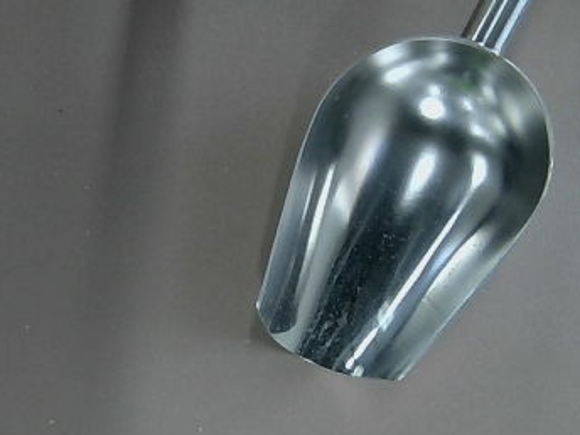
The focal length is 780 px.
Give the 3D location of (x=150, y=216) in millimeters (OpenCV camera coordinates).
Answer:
(-62, 0, 342)

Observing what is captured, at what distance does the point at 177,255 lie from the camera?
0.34 m

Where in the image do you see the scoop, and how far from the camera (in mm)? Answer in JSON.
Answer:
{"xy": [408, 228], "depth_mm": 330}

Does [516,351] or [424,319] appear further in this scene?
[516,351]

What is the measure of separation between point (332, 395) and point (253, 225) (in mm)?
84

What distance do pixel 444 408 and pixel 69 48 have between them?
23.1 cm

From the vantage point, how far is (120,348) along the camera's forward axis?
1.113 feet

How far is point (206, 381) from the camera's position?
0.34m

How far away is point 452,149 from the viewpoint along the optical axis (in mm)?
329

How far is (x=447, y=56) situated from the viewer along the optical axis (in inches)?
12.57

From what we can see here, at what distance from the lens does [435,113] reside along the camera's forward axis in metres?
0.32

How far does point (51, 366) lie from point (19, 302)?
0.03 meters

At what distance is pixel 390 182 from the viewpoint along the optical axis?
0.33 metres

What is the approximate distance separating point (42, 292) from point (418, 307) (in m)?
0.16

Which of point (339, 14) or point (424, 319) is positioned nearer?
point (424, 319)

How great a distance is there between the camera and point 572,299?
0.36 m

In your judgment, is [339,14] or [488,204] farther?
[339,14]

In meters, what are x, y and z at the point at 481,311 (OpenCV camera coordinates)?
(0.085, 0.042, 0.356)
